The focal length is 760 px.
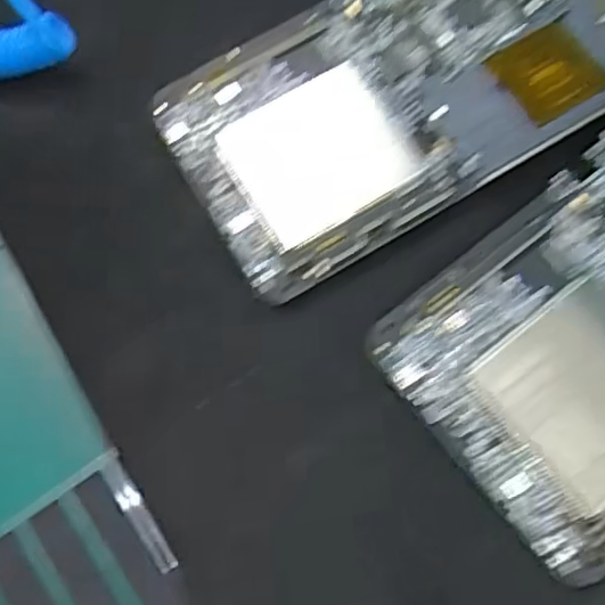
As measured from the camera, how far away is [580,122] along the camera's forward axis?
189mm

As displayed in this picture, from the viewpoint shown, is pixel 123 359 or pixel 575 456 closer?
pixel 575 456

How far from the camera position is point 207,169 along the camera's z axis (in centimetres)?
20.1

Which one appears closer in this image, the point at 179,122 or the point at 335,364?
the point at 335,364

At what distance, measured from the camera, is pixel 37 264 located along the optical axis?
0.205m

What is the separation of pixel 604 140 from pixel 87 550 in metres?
0.162

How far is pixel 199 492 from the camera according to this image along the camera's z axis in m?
0.183

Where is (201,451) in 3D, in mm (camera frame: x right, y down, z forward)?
(-24, 36, 184)

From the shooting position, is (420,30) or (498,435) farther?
(420,30)

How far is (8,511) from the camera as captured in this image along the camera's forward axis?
0.188 m

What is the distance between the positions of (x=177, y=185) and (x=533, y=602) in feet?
0.432

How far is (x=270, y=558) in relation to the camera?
17.7 centimetres

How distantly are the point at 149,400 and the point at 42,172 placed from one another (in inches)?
2.97

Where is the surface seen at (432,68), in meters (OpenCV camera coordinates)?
(0.035, -0.063, 0.201)

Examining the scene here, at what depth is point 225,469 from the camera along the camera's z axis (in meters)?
0.183

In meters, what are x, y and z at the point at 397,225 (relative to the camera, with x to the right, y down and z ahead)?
(0.024, -0.020, 0.191)

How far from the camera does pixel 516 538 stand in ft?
0.543

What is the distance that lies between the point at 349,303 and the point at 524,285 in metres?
0.042

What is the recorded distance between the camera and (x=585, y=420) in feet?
0.546

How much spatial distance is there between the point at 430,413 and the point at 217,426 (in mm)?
51

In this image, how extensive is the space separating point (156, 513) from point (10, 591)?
0.125ft
